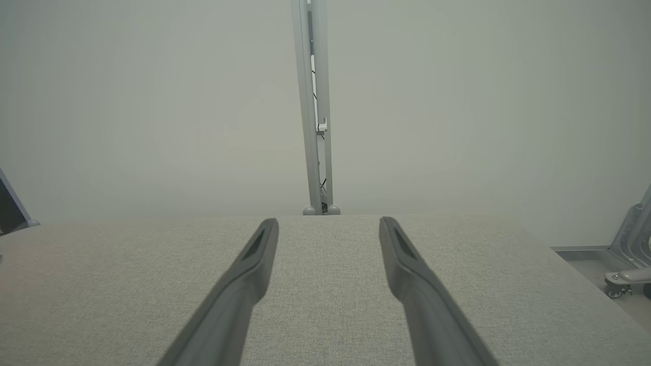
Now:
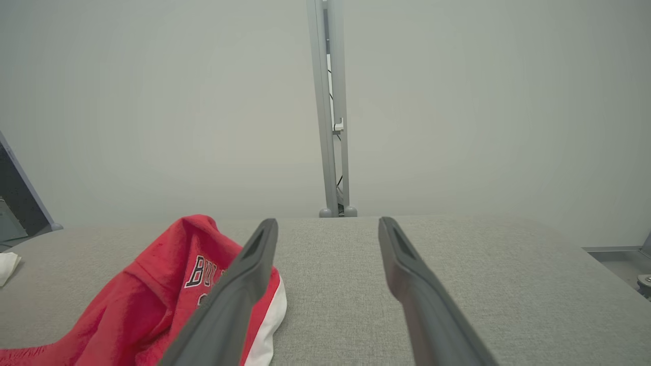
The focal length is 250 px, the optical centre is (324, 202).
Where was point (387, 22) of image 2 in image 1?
[370, 26]
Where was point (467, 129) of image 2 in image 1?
[445, 132]
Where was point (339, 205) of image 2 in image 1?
[323, 204]
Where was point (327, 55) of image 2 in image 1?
[311, 56]
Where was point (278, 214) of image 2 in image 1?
[266, 213]
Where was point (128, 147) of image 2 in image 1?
[109, 142]
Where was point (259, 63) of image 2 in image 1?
[243, 62]
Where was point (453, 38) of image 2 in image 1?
[432, 44]
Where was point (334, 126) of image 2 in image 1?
[318, 126]
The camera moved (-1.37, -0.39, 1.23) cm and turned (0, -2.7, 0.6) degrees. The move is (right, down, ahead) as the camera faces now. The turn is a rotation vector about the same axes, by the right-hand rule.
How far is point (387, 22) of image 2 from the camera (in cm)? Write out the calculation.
Same point in image 1: (370, 26)
Lens distortion: small
Corrected for the turn = (370, 26) rotated by (0, 2.7, -0.6) degrees = (380, 24)
Shift in x = 380 - 387 = -7 px, too small to triangulate
Depth ~ 55.0 cm
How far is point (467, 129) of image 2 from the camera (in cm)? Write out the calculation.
Same point in image 1: (445, 132)
Lens distortion: small
Corrected for the turn = (445, 132) rotated by (0, 2.7, -0.6) degrees = (459, 129)
Shift in x = 459 - 467 = -8 px, too small to triangulate
Depth ~ 62.8 cm
